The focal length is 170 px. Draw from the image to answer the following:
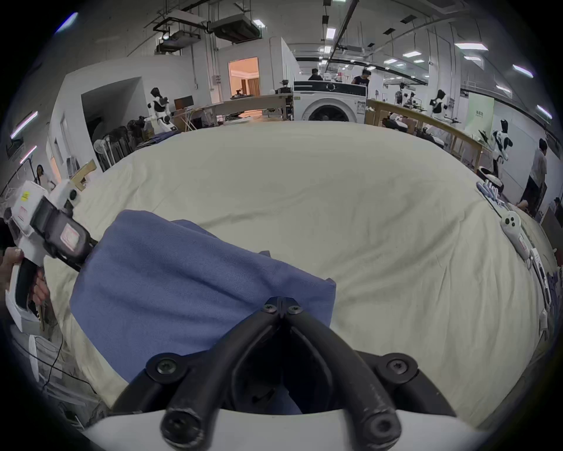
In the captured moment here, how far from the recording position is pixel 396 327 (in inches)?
3.83

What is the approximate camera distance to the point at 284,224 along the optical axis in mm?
185

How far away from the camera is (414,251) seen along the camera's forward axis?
0.473 feet

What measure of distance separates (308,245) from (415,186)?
26.0 centimetres

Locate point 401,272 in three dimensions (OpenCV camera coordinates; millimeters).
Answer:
(116, 45, 130)

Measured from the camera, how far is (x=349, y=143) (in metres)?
0.427

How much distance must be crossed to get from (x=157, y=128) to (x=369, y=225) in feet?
17.892

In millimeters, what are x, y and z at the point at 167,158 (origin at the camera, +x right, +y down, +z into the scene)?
(-378, -223, 443)

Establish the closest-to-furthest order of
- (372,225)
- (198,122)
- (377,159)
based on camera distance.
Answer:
(372,225), (377,159), (198,122)

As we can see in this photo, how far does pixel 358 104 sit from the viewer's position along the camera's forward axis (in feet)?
3.232

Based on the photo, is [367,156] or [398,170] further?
[367,156]

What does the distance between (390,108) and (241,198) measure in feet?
4.798

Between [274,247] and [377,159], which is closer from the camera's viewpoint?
[274,247]

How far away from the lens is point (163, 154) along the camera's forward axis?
0.507 metres

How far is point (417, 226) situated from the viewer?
171 mm

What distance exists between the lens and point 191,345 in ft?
0.422

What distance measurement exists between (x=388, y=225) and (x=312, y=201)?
102 millimetres

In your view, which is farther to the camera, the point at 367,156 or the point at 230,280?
the point at 367,156

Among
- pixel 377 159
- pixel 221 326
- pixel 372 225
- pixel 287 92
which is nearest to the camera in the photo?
pixel 221 326

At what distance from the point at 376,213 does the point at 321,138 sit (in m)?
0.372

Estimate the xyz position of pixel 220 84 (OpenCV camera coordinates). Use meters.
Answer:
(-2.195, -5.119, 4.344)

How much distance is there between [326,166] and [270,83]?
6252 millimetres

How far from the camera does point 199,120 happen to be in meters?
4.340
